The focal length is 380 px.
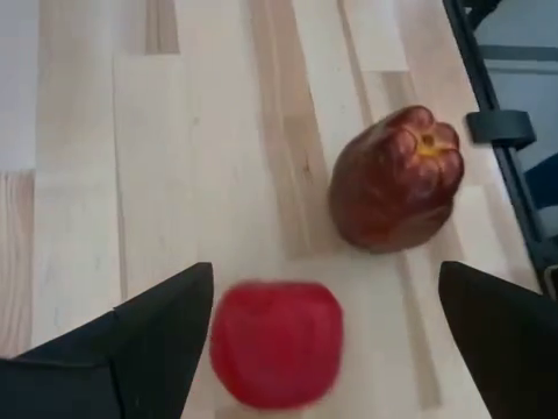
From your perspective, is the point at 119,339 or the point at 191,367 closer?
the point at 119,339

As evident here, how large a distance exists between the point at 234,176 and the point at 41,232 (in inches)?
4.47

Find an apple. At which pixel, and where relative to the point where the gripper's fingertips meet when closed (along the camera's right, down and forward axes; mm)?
[276, 345], offset (-17, 41, 60)

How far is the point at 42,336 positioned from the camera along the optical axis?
0.655 ft

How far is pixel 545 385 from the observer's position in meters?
0.066

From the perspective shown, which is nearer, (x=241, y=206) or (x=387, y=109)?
(x=241, y=206)

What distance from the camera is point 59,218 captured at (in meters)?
0.219

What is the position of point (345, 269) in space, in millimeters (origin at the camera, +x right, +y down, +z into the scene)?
(43, 38, 240)

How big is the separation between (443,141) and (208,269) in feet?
0.456

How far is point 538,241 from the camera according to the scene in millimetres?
267

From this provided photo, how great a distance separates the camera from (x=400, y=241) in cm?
20.7

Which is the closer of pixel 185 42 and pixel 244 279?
pixel 244 279

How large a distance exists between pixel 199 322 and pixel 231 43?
237 mm

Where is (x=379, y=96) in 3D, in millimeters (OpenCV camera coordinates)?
(78, -87, 287)

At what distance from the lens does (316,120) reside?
0.270 meters

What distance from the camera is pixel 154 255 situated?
22.2 cm

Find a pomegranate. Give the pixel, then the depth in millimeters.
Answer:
(395, 179), 185 millimeters

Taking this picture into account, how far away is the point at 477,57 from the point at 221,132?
23.5 centimetres

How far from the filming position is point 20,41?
9.81 inches
